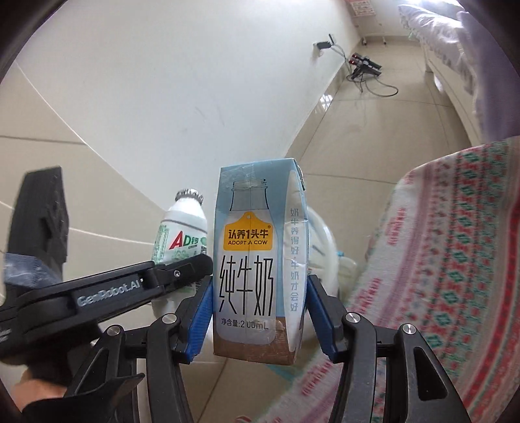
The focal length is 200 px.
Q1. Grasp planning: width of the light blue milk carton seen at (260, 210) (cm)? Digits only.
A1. 4.8

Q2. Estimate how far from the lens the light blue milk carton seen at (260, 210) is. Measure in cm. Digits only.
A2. 10.0

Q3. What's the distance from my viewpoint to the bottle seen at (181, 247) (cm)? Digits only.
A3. 13.3

